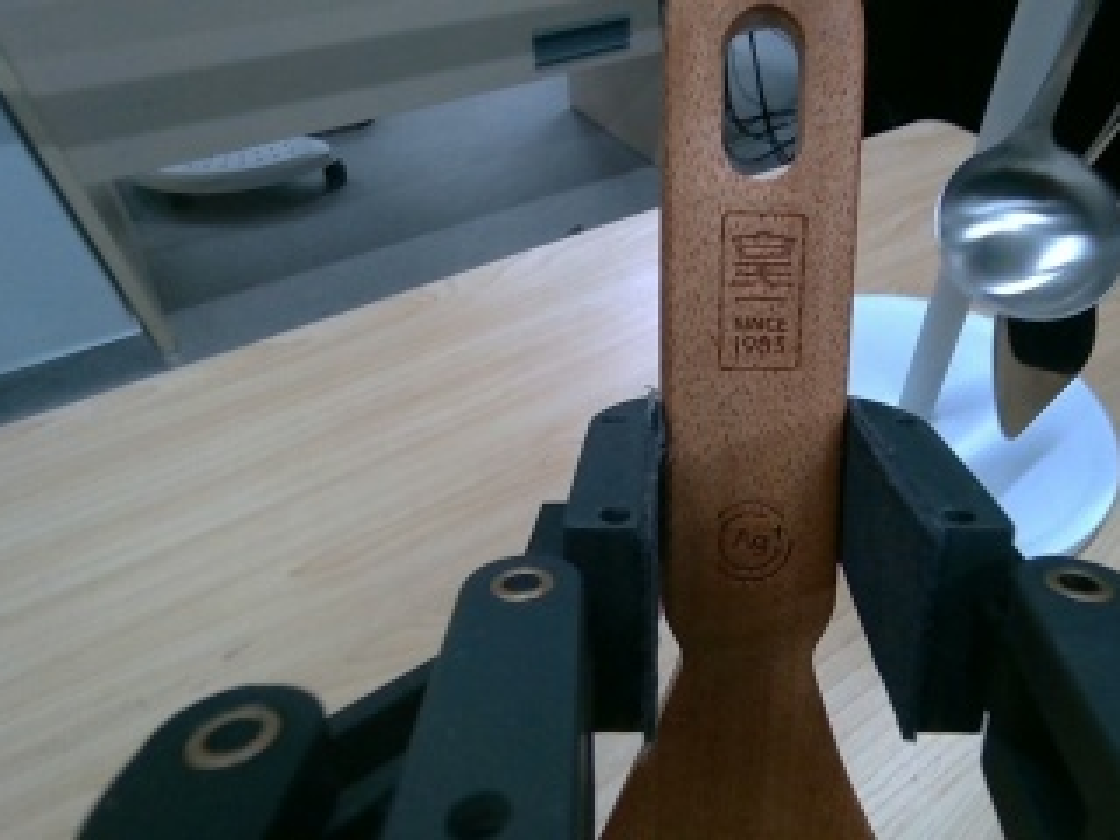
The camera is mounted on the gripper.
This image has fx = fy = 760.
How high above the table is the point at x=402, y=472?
0.0 cm
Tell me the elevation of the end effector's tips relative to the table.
20.9 cm
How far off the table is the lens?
29.5 cm
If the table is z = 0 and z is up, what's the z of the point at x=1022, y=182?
16.9 cm
